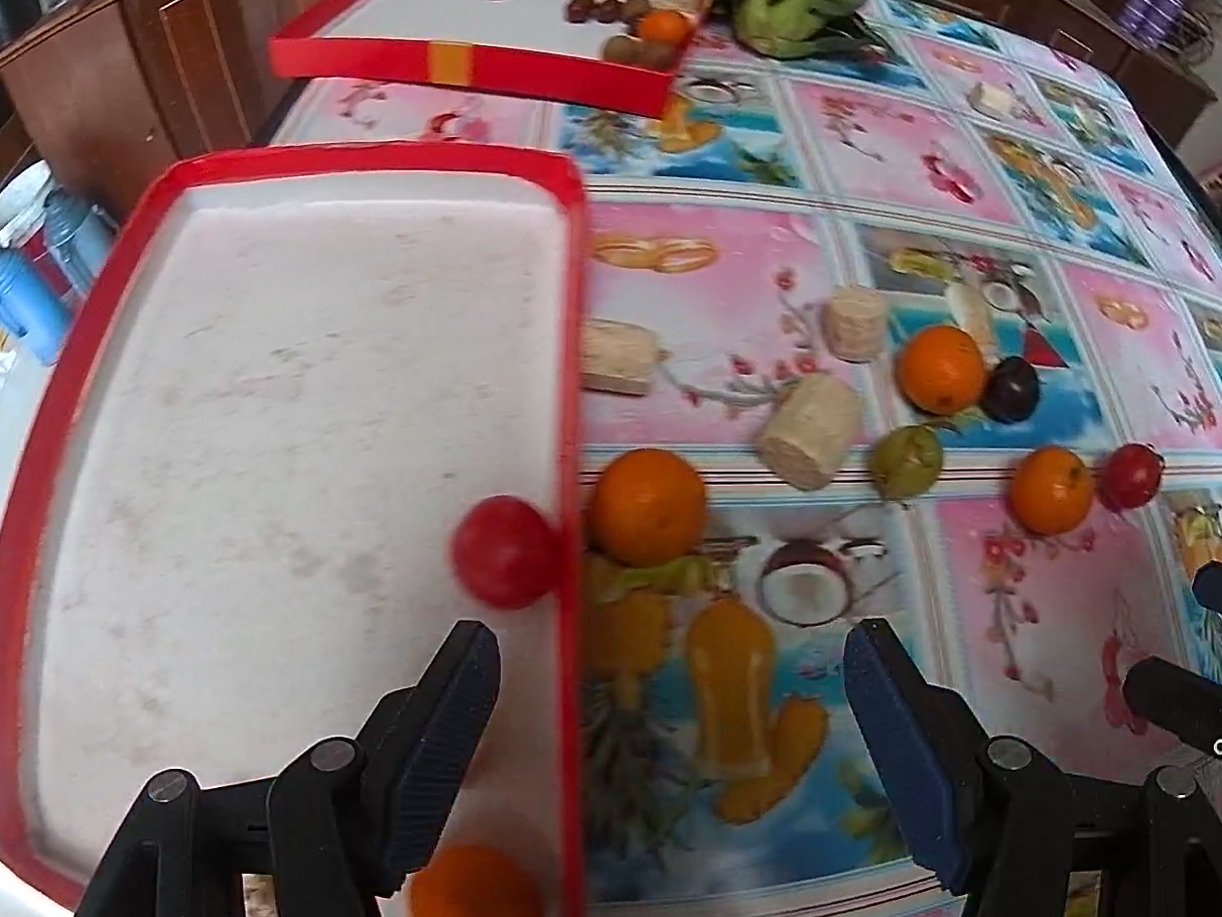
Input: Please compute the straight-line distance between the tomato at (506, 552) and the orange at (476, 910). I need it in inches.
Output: roughly 3.7 in
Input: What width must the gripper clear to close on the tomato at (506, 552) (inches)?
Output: roughly 1.2 in
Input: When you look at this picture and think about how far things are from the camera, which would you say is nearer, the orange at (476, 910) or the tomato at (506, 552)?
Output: the orange
